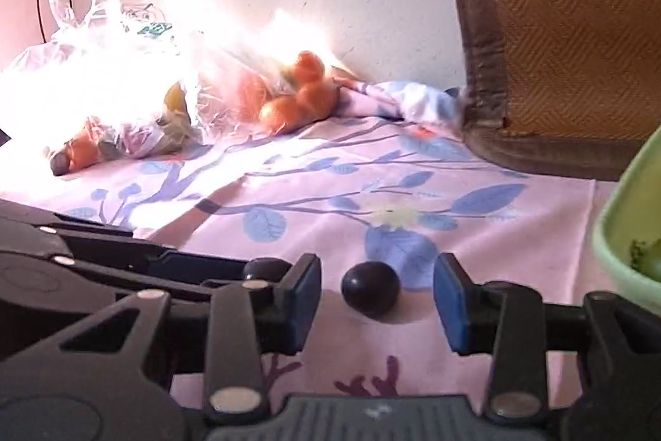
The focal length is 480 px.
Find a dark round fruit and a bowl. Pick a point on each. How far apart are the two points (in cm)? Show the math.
Dark round fruit: at (370, 285), depth ≈ 19.9 cm
Bowl: at (638, 219), depth ≈ 18.5 cm
Offset in the image plane ≈ 12.2 cm
Depth offset = 19.9 - 18.5 = 1.4 cm
Distance = √(offset in the image plane² + depth offset²) = √(12.2² + 1.4²) = 12.3 cm
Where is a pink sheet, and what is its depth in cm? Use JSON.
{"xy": [355, 190], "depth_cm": 31.0}
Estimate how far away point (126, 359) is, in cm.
6.1
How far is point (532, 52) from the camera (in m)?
0.369
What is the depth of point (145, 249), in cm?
18.8
